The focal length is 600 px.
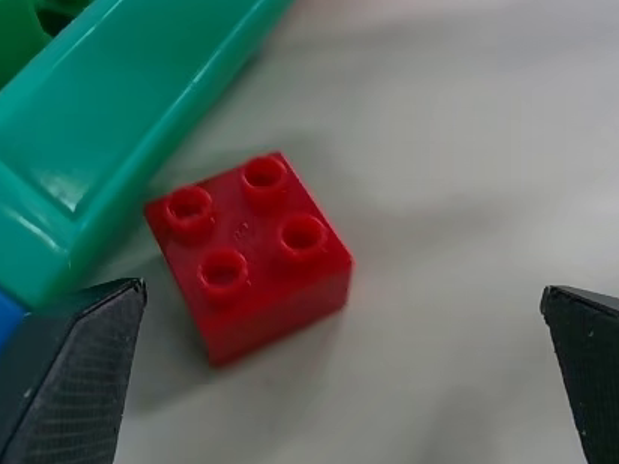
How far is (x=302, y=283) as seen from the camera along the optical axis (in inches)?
4.36

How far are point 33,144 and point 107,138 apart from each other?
0.013 metres

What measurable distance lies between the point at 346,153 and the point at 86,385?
92 millimetres

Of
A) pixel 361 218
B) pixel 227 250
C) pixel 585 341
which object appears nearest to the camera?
pixel 585 341

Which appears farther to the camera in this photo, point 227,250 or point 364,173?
point 364,173

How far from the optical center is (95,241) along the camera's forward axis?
0.352 feet

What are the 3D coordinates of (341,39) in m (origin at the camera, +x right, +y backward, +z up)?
(0.009, -0.171, 0.054)

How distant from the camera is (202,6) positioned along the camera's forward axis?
12.6 cm

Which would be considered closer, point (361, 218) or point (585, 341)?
point (585, 341)

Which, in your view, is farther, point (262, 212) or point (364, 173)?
point (364, 173)

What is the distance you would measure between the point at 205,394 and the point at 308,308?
27 mm

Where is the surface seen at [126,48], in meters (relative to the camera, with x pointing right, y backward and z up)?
(-0.035, -0.115, 0.035)

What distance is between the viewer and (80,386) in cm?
7.1

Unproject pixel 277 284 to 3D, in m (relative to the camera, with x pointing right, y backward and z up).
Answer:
(-0.006, -0.110, -0.010)

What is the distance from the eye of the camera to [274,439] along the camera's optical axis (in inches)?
4.31

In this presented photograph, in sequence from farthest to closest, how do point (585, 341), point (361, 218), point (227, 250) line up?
point (361, 218) → point (227, 250) → point (585, 341)

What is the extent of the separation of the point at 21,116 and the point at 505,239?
100 mm

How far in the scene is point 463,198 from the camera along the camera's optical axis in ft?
0.456

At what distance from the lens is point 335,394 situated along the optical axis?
114mm

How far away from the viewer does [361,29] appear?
0.174m

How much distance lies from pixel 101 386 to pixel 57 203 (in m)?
0.038

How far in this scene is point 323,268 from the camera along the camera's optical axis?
0.112m
